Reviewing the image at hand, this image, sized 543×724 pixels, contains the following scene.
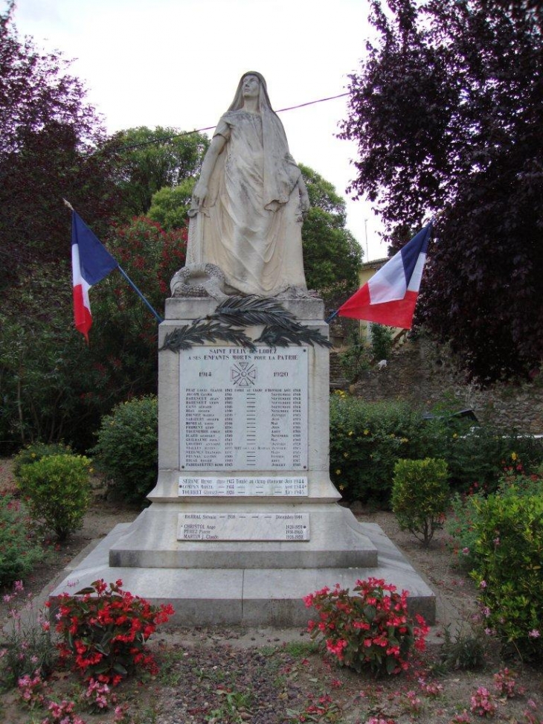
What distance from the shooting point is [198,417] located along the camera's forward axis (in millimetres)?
5320

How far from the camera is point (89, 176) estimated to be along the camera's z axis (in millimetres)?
10781

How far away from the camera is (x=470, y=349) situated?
9.40 metres

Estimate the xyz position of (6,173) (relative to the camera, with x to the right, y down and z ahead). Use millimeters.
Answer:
(-3819, -2721, 9609)

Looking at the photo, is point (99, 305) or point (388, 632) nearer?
point (388, 632)

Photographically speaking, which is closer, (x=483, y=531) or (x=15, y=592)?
(x=483, y=531)

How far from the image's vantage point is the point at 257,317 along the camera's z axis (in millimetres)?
5332

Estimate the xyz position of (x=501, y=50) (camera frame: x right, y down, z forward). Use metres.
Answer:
(2.78, -3.77, 8.06)

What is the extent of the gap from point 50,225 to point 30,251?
568 millimetres

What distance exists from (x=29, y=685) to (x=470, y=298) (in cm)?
690

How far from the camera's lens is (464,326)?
9.15m

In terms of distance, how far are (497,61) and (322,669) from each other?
23.8 ft

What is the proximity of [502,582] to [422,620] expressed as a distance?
550 millimetres

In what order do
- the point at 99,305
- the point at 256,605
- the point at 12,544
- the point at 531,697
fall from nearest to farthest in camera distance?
1. the point at 531,697
2. the point at 256,605
3. the point at 12,544
4. the point at 99,305

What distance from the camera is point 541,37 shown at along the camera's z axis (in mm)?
7836

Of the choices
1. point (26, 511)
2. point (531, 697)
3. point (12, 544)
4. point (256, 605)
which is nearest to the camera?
point (531, 697)

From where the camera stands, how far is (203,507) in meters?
5.22

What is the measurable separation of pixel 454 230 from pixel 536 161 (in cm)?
125

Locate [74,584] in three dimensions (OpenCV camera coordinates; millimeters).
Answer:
(-1399, 1575, 4727)

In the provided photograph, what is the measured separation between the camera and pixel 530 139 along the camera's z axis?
24.9 feet

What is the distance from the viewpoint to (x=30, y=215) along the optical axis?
9.89 metres

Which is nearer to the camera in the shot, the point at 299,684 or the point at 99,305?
the point at 299,684

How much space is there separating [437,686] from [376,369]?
1567 centimetres
